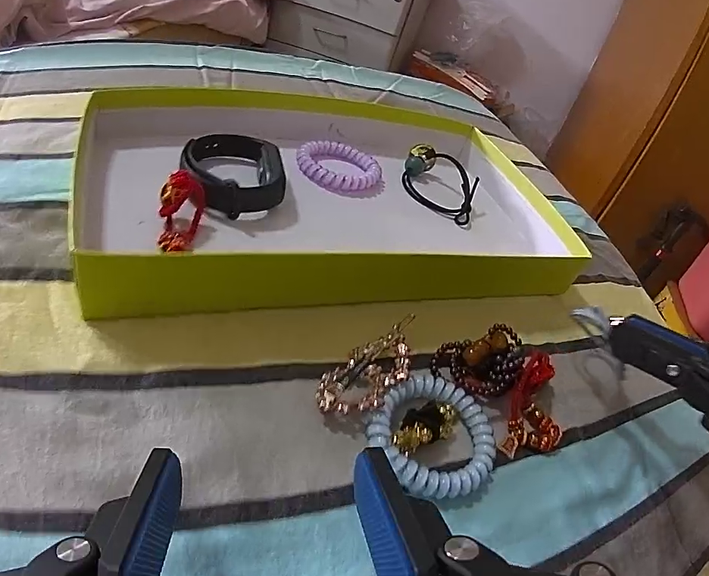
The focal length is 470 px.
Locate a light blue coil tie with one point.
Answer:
[429,477]

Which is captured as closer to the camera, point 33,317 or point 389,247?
point 33,317

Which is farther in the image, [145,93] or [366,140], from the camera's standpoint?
[366,140]

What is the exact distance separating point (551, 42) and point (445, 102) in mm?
1313

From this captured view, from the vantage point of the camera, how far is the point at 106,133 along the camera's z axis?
0.238 m

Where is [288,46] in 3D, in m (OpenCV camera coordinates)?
(-0.169, -0.732, 1.264)

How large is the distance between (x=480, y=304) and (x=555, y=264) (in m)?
0.053

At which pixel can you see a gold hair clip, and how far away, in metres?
[364, 377], 0.180 metres

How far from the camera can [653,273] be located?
0.928 metres

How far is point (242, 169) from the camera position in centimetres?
25.4

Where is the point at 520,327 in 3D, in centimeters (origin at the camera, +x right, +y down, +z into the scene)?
(9.1, 2.0, 24.3)

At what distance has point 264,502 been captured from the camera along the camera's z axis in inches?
5.26

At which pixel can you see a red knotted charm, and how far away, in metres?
(531, 408), 0.197 metres

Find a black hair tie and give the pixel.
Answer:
(440, 180)

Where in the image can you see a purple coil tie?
[339, 167]

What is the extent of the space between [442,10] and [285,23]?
0.567 m

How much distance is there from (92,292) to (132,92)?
0.494 feet

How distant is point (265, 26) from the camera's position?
116.6 centimetres

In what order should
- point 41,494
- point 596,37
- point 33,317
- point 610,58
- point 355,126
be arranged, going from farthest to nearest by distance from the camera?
point 596,37
point 610,58
point 355,126
point 33,317
point 41,494

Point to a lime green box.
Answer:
(323, 286)

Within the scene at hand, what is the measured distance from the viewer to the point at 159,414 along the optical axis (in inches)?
5.54

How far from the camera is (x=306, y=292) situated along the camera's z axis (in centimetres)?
18.8

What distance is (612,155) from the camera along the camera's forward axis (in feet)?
3.159
